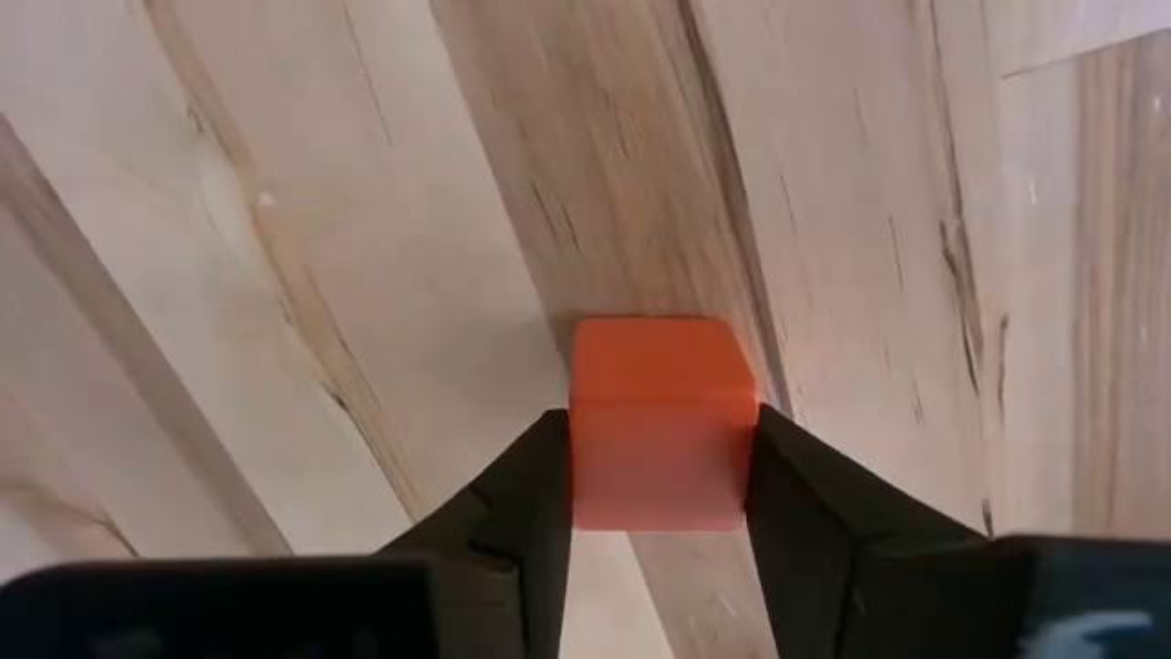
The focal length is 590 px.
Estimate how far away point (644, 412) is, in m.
0.093
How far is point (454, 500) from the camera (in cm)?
7.1
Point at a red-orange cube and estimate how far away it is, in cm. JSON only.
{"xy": [665, 403], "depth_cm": 9.3}
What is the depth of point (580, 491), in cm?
9.9
